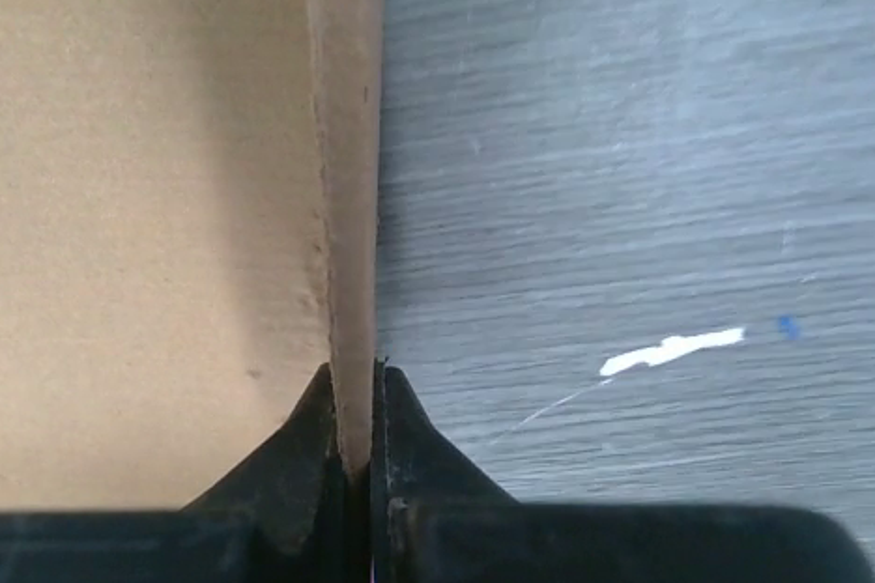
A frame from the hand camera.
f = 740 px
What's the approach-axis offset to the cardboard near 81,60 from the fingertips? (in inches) 1.5 in forward.
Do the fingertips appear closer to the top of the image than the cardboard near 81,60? No.
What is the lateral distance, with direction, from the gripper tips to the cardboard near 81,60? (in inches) 2.0 in to the left or so.
